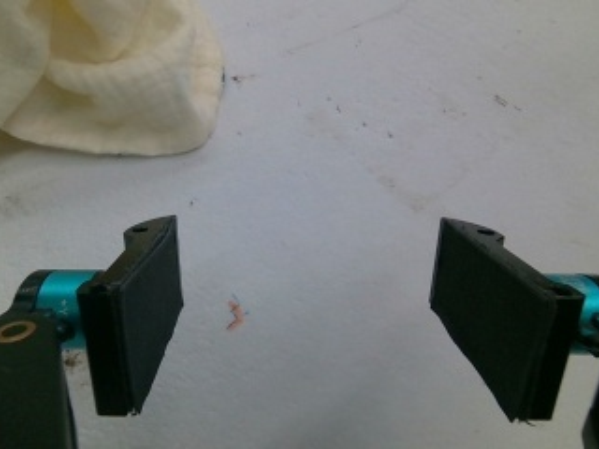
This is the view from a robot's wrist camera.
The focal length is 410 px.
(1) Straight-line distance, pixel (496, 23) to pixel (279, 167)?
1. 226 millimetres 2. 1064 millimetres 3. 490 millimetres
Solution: 1
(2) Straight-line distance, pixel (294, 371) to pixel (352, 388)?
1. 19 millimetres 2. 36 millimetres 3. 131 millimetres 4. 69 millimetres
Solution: 1
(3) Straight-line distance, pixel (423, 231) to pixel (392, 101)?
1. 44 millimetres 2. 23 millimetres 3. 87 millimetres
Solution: 3
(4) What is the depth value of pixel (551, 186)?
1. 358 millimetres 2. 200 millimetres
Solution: 2
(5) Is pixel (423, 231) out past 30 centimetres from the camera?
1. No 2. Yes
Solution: 1
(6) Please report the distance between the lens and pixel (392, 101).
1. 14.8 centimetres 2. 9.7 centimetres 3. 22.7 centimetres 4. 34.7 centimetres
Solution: 3
